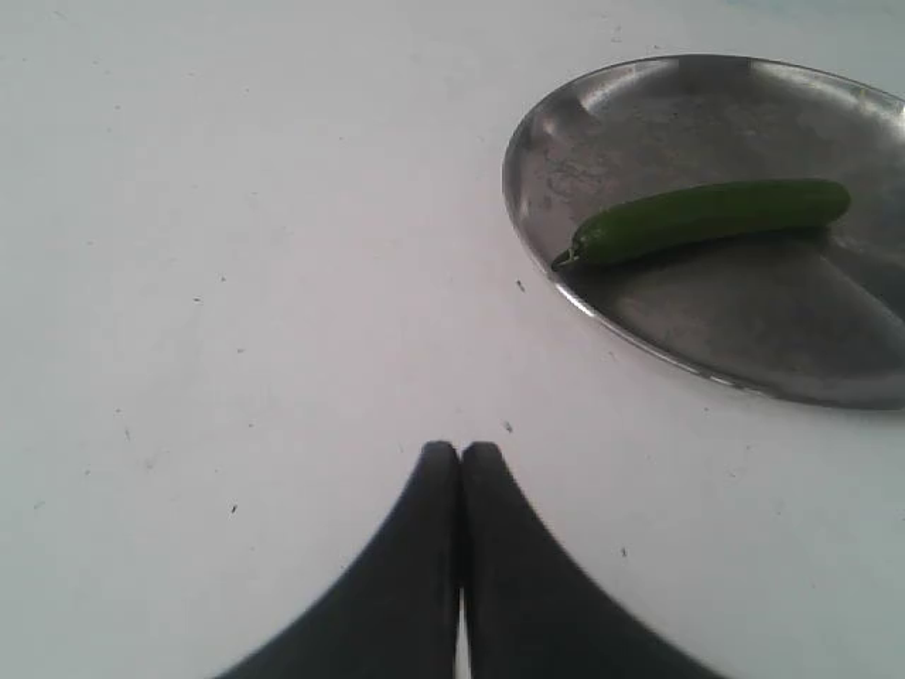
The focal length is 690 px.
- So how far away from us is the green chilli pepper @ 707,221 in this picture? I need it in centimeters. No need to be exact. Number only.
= 27
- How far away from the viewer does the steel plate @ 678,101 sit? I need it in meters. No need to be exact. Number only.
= 0.37
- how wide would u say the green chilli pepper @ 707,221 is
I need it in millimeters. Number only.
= 22
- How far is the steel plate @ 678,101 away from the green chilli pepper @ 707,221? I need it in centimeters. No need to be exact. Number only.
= 12
